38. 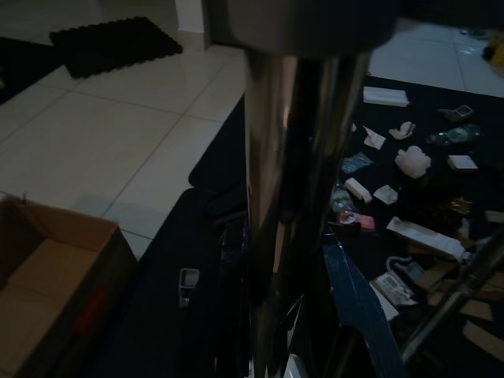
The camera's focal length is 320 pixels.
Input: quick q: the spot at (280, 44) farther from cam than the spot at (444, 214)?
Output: Nope
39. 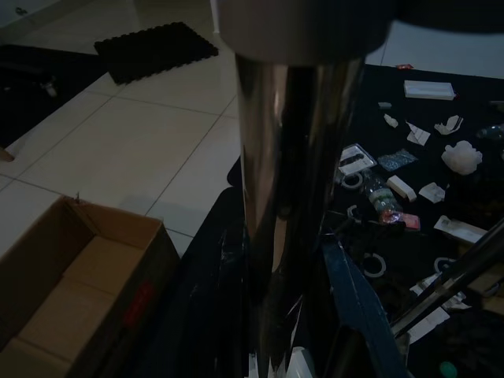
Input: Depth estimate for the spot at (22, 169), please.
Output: 1.106 m
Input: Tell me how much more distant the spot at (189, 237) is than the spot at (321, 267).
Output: 0.796 m
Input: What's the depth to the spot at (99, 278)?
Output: 0.799 m
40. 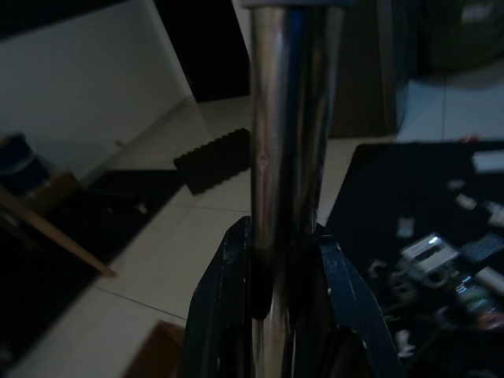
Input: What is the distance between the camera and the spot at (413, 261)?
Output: 0.947 m
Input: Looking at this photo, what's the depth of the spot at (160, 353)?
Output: 0.867 m
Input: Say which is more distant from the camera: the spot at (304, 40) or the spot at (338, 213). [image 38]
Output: The spot at (338, 213)
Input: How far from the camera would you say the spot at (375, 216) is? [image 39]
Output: 0.861 m
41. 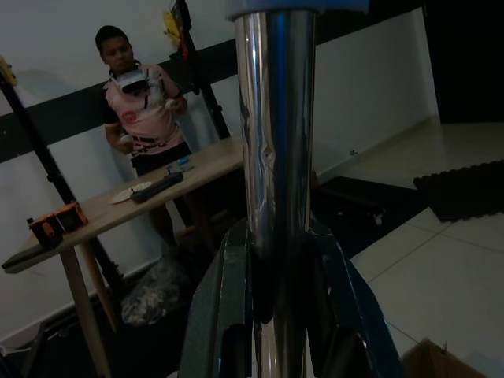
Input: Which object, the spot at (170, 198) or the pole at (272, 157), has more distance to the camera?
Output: The spot at (170, 198)
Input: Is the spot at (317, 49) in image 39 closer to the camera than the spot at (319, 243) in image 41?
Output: Yep
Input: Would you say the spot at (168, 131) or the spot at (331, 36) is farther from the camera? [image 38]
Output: The spot at (168, 131)
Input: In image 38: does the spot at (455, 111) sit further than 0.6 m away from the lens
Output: Yep
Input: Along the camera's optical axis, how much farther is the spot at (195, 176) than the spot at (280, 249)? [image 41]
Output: 1.001 m
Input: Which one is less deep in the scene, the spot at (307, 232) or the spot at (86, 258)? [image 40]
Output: The spot at (307, 232)
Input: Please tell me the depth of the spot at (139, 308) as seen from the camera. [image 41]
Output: 1.487 m
